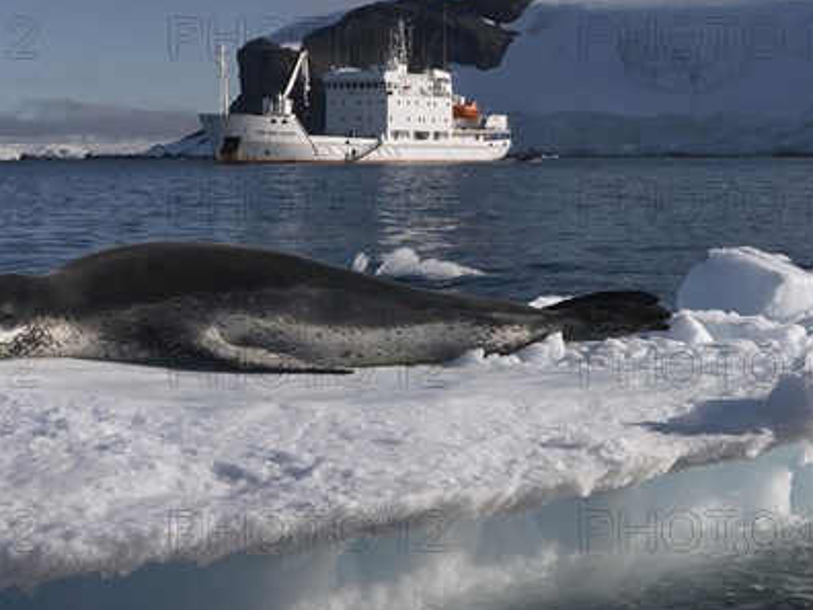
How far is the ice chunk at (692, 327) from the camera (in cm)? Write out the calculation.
Edge pixels: (668, 327), (714, 339)
Physical size ~ 27.9 cm
Apparent size = sqrt((714 - 668)**2 + (339 - 327)**2) = 48 px
Focal length ~ 1180 px
Depth = focal length * physical size / apparent size = 1180 * 27.9 / 48 = 685.9 cm
